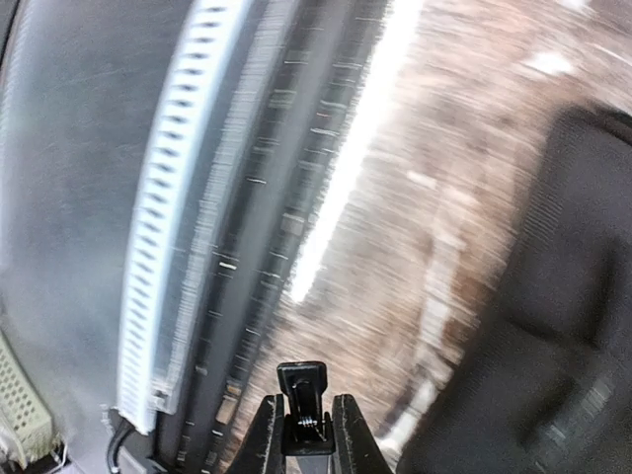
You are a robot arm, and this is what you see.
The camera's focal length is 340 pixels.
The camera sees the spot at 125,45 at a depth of 8 in.
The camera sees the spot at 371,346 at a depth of 7 in.
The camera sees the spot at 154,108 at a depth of 8 in.
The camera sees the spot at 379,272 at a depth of 7 in.
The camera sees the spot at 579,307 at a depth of 5 in.
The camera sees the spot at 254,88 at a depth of 7 in.
